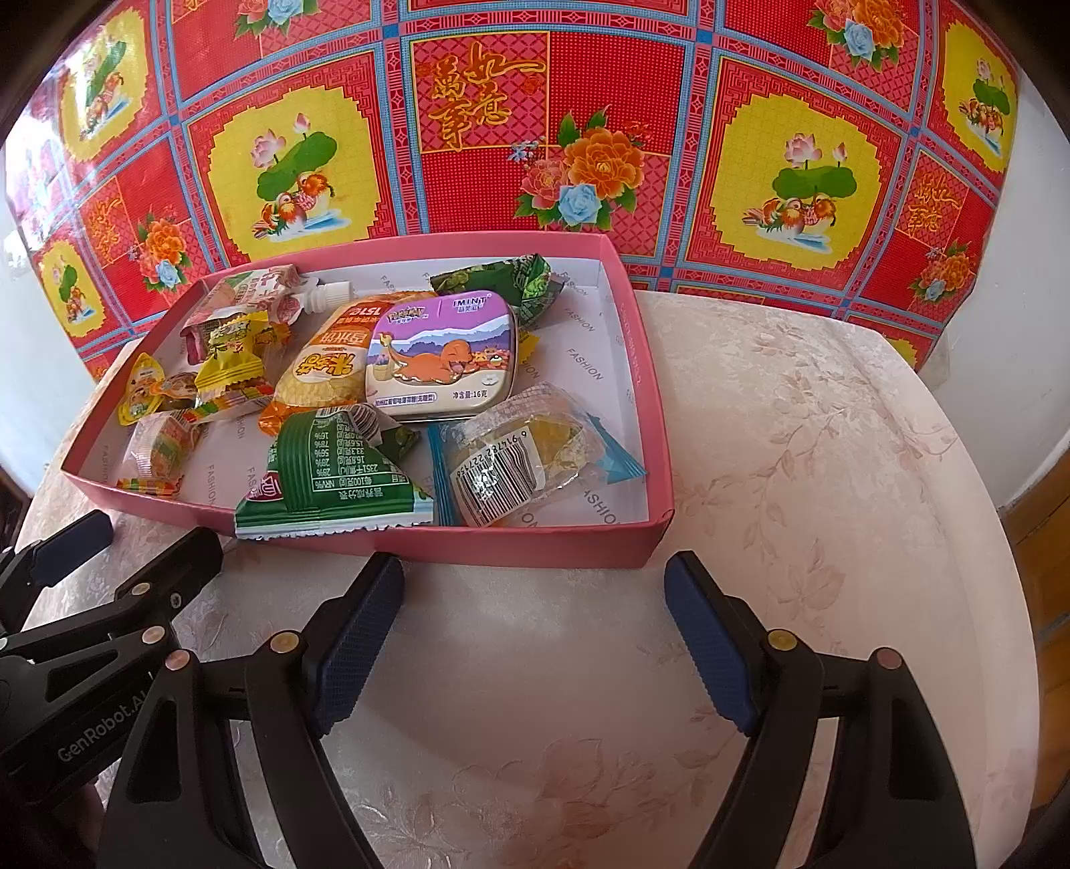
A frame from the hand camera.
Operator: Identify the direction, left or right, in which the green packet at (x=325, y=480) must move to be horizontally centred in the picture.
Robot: Right
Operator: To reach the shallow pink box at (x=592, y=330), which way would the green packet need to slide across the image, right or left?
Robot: Right
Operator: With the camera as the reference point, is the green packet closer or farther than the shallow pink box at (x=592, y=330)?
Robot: Closer
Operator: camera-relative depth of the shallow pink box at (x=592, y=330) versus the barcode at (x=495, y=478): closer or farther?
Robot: Farther
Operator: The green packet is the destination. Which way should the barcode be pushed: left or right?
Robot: Left
